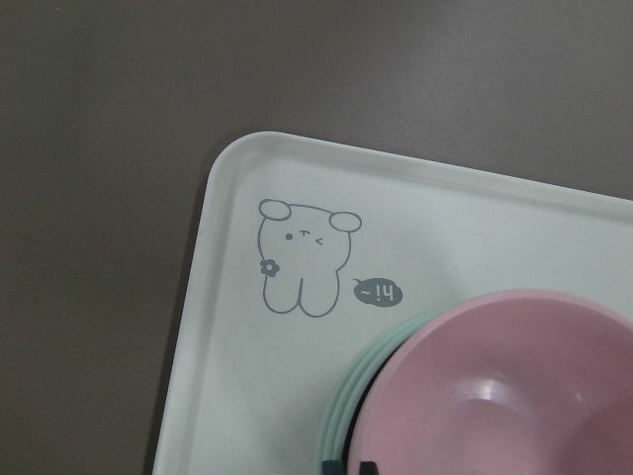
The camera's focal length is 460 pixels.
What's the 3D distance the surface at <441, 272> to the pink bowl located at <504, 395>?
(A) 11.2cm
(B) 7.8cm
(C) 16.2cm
(B) 7.8cm

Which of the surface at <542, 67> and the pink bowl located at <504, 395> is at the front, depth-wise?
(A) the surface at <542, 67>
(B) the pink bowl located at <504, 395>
(B) the pink bowl located at <504, 395>

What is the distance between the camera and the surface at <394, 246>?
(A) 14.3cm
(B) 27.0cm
(B) 27.0cm

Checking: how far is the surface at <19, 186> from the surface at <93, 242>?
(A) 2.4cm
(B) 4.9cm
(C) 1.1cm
(B) 4.9cm

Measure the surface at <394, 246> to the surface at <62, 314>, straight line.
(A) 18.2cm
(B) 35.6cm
(A) 18.2cm

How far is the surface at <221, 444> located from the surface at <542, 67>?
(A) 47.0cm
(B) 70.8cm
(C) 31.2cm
(C) 31.2cm

